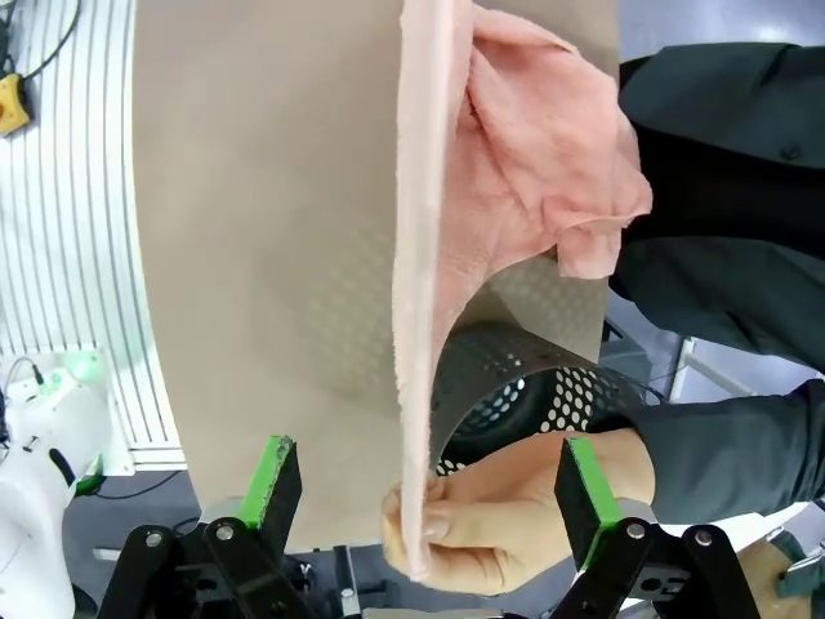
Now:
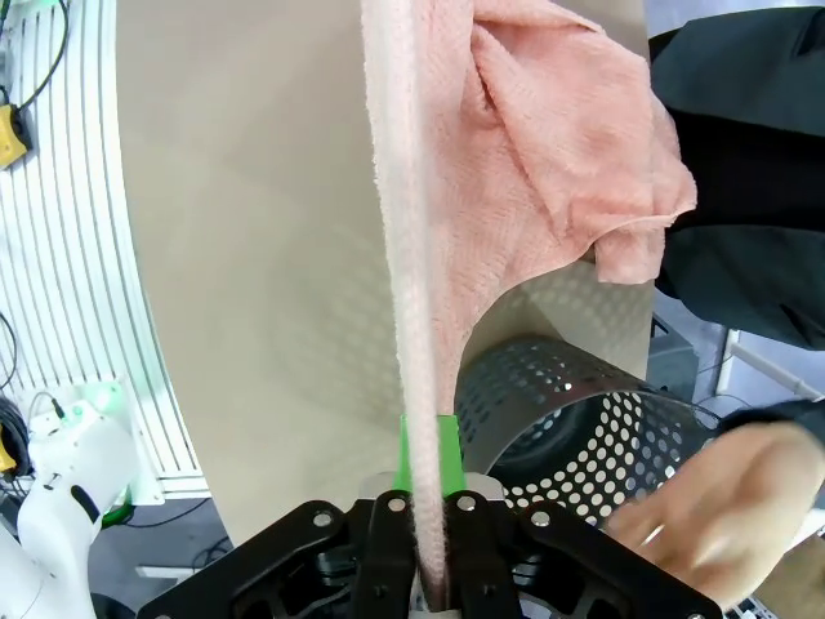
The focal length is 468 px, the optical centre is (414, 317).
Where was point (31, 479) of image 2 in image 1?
[4, 446]
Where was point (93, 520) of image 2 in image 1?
[69, 484]
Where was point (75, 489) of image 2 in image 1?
[53, 452]
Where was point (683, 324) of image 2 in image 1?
[638, 332]
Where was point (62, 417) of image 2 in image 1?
[41, 383]
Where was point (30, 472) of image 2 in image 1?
[3, 440]
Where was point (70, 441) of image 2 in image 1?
[48, 407]
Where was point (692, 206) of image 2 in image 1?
[647, 211]
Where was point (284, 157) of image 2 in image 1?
[281, 145]
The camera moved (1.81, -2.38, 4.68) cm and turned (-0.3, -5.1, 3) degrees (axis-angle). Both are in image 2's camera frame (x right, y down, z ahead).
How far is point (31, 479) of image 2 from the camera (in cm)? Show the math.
Match in image 1: (4, 446)
Lens distortion: too large to triangulate
Depth ~ 62.1 cm
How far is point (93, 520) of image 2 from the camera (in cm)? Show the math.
Match in image 1: (69, 484)
Lens distortion: too large to triangulate
Depth ~ 47.8 cm
